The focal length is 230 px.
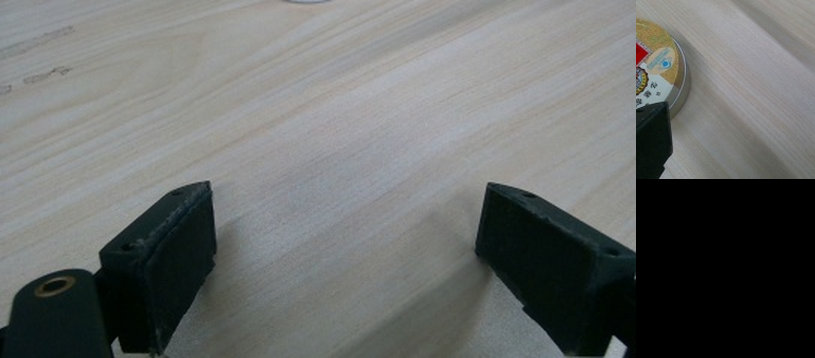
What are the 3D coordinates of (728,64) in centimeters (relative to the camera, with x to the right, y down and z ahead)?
(0.3, -1.7, 15.7)

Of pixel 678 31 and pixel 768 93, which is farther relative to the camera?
pixel 678 31

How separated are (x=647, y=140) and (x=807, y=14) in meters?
0.139

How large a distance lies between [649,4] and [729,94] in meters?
0.095

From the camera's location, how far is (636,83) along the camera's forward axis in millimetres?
136

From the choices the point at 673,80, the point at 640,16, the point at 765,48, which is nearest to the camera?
the point at 673,80

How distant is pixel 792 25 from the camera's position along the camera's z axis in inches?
6.29

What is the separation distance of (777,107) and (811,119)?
0.022 meters

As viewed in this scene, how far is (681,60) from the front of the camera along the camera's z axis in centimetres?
14.0

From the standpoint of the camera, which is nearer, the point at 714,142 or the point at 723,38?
the point at 714,142

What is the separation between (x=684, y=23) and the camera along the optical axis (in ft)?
0.566

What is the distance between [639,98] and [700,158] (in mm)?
48

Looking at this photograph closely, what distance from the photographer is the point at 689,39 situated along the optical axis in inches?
6.60

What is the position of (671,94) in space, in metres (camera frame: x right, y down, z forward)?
(-0.029, 0.003, 0.133)

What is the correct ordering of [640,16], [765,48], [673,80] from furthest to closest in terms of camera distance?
[640,16]
[765,48]
[673,80]

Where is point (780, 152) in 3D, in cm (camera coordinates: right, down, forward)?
(3.3, 3.7, 13.4)

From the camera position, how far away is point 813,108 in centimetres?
13.9

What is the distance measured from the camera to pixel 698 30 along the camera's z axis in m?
0.169

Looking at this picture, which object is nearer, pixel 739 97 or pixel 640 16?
pixel 739 97

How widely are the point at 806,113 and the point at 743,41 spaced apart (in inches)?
2.57

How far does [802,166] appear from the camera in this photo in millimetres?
129

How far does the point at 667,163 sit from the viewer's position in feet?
0.466

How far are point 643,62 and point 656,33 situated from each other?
1.9 cm
